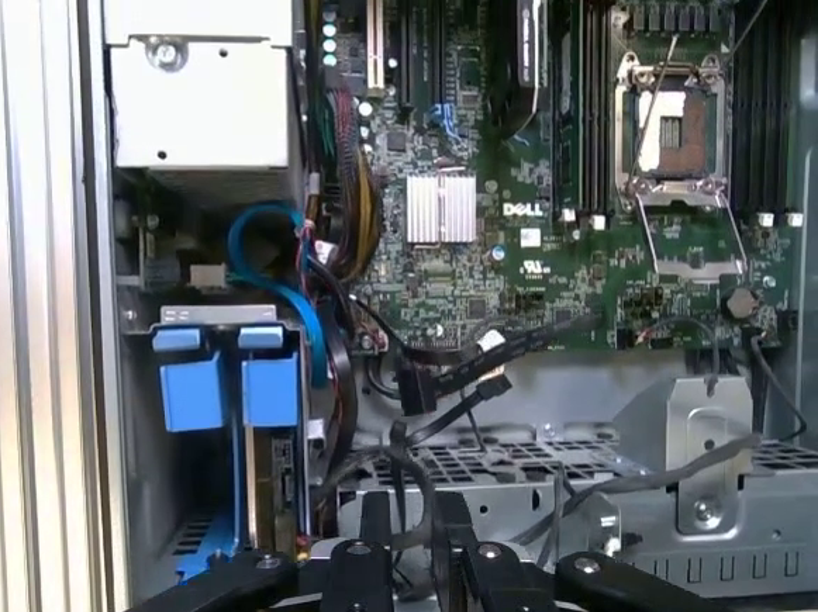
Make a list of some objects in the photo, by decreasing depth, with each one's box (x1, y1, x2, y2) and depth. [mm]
1. black cable: [363, 355, 401, 401], 360 mm
2. black cable: [351, 295, 479, 366], 354 mm
3. silver heatsink: [405, 173, 477, 245], 346 mm
4. green motherboard: [324, 0, 801, 349], 339 mm
5. metal bracket: [666, 377, 752, 535], 292 mm
6. black cable: [536, 463, 565, 568], 272 mm
7. black cable: [307, 253, 356, 339], 271 mm
8. black cable: [512, 435, 760, 546], 262 mm
9. black cable: [318, 302, 359, 473], 251 mm
10. metal bracket: [580, 492, 622, 557], 233 mm
11. blue plastic latch: [242, 353, 300, 428], 217 mm
12. blue plastic latch: [161, 352, 225, 432], 215 mm
13. blue plastic latch: [238, 325, 284, 350], 211 mm
14. blue plastic latch: [152, 328, 203, 353], 209 mm

